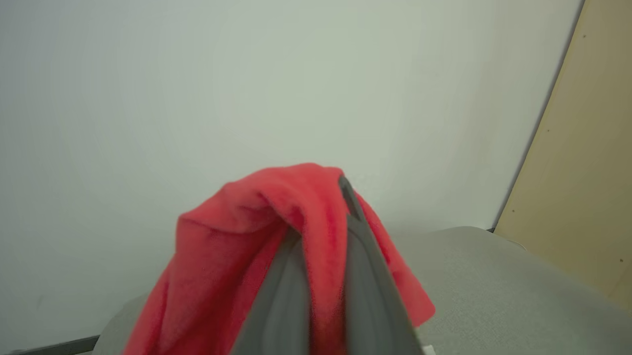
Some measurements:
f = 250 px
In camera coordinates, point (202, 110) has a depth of 0.560 m.
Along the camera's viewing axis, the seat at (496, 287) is 0.510 m out.
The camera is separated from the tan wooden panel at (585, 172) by 0.659 m.
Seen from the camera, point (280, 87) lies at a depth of 0.608 m.
